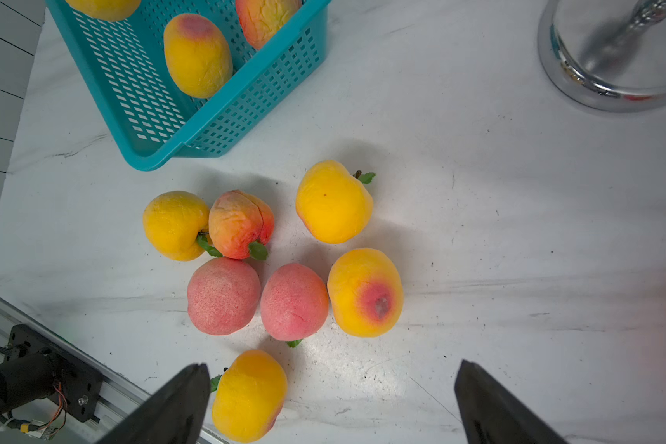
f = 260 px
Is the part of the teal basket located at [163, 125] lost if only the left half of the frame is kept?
no
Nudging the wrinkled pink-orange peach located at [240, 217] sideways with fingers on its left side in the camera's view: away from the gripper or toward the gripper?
toward the gripper
